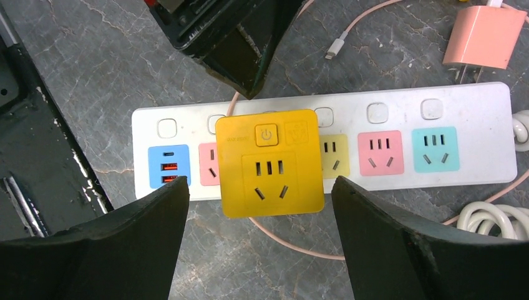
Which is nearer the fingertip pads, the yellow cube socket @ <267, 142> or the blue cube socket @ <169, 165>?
the yellow cube socket
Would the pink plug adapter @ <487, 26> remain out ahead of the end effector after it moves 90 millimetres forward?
yep
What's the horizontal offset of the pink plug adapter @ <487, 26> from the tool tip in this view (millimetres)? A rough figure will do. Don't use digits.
one hundred seventy-eight millimetres to the right
